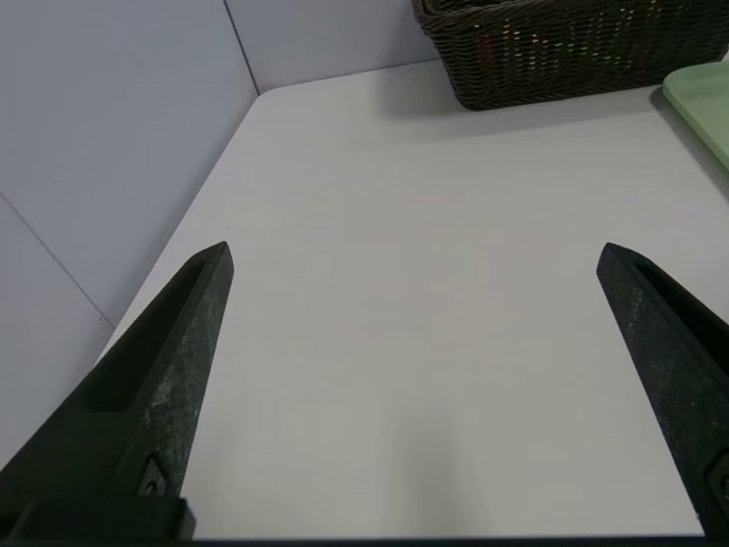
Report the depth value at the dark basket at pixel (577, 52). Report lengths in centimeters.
The dark basket at pixel (577, 52) sits about 41.5 cm away.
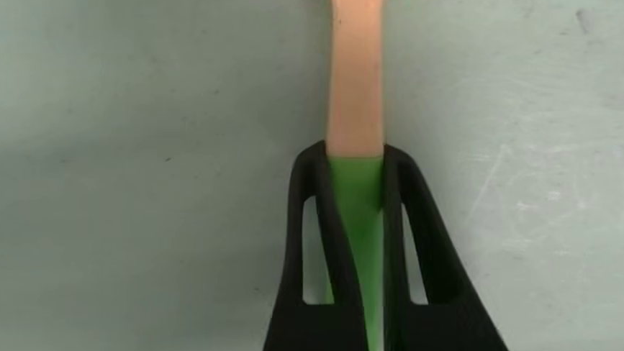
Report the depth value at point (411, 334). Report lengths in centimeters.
Point (411, 334) sits about 7.4 cm away.
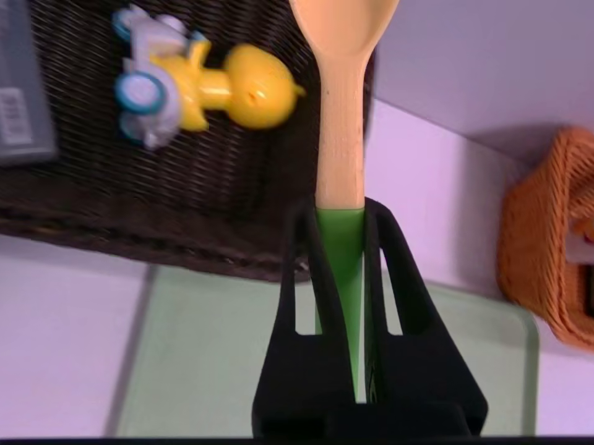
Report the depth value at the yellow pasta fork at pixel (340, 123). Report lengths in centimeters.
The yellow pasta fork at pixel (340, 123) sits about 11.3 cm away.
